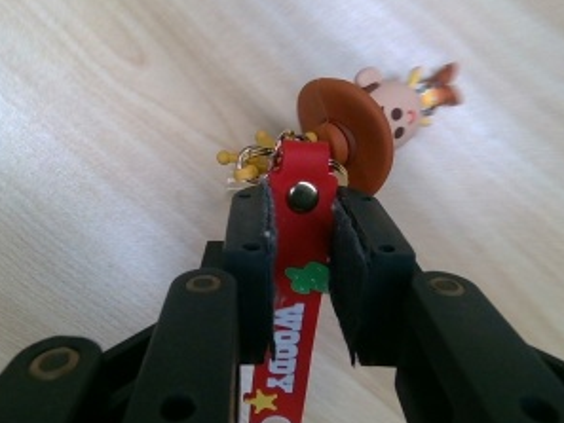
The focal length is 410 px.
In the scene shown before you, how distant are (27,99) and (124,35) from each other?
43 mm

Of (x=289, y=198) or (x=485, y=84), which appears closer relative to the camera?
(x=289, y=198)

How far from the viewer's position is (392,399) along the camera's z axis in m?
0.188

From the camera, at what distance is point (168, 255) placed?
16.2cm

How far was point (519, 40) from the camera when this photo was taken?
0.169m

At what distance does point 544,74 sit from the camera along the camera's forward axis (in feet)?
0.569

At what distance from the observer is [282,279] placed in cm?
10.2

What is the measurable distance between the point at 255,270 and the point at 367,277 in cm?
2.1

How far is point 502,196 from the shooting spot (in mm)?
180

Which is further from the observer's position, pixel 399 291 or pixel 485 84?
pixel 485 84

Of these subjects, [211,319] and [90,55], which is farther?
[90,55]

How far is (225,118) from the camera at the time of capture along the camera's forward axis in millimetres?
158

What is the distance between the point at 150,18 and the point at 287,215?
10.1 centimetres

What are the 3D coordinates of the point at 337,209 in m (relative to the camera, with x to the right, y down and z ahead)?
(0.013, 0.000, 0.096)

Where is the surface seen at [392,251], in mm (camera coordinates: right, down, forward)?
(20, 7, 78)

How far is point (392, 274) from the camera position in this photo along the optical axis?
77mm

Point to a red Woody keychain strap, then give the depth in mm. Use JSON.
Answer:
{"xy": [302, 264], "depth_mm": 102}

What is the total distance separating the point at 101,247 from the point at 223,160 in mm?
58
